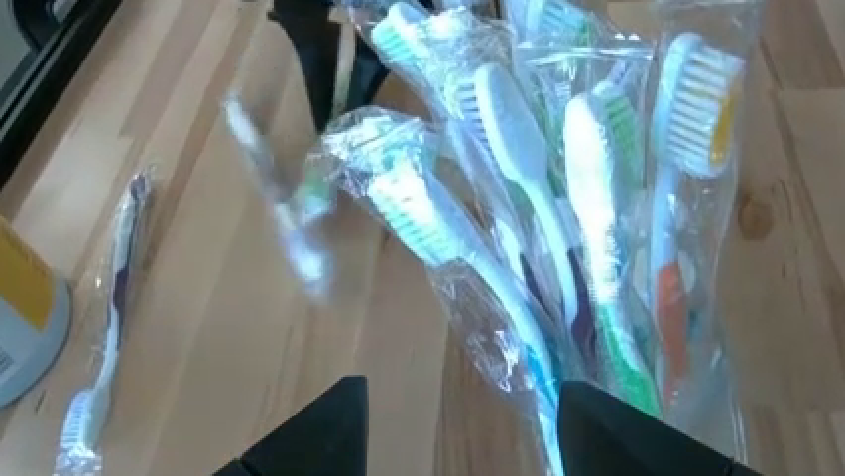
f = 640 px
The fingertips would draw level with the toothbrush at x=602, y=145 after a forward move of 5.8 cm.
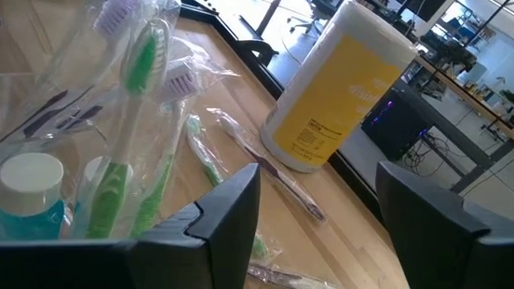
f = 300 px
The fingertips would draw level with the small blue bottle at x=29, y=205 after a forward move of 1.0 cm.
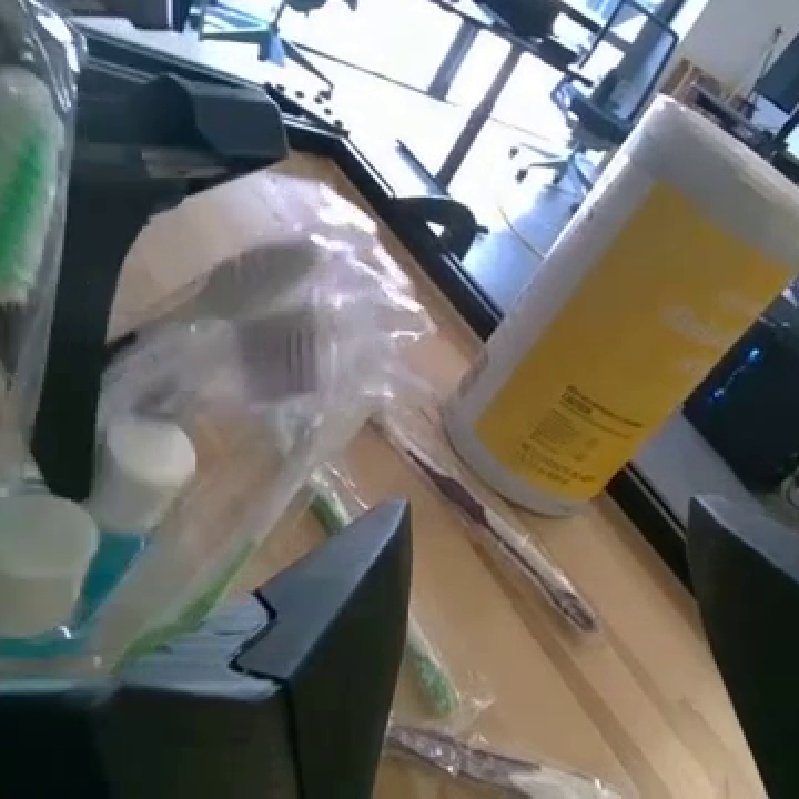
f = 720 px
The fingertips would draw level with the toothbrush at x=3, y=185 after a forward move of 2.2 cm.
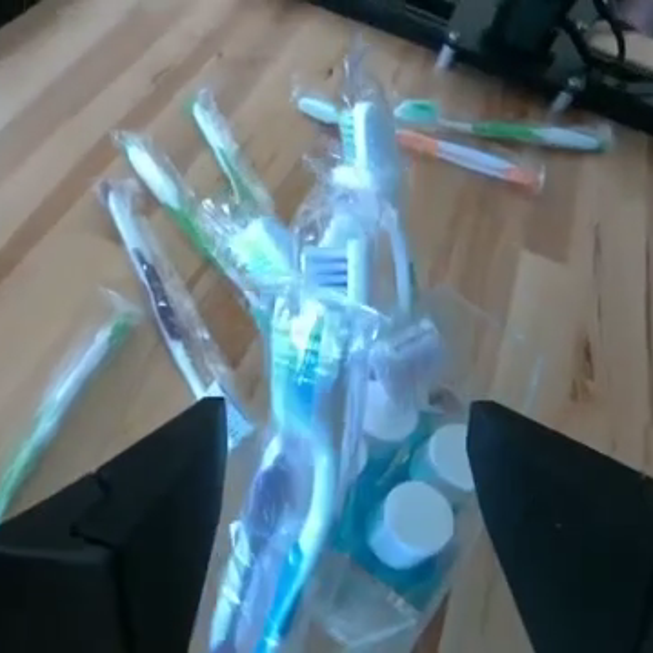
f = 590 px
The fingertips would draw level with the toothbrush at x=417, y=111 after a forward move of 39.9 cm.
